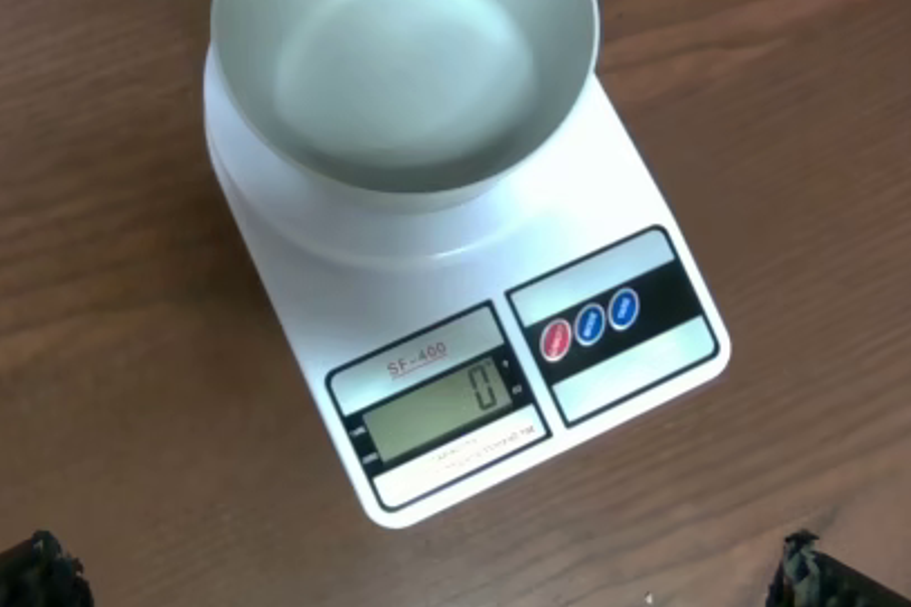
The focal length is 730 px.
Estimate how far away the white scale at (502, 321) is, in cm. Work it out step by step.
True span ≈ 14.9 cm
Edges: (277, 306), (630, 141)
Apparent span = √((630 - 277)² + (306 - 141)²) = 390 px
Distance = focal length · true span / apparent span = 730 · 14.9 / 390 = 27.9 cm
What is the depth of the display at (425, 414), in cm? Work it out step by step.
True span ≈ 5.2 cm
Edges: (372, 438), (503, 381)
Apparent span = √((503 - 372)² + (438 - 381)²) = 143 px
Distance = focal length · true span / apparent span = 730 · 5.2 / 143 = 26.5 cm
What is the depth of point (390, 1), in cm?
26.8
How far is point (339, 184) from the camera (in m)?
0.212
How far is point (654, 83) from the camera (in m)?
0.313
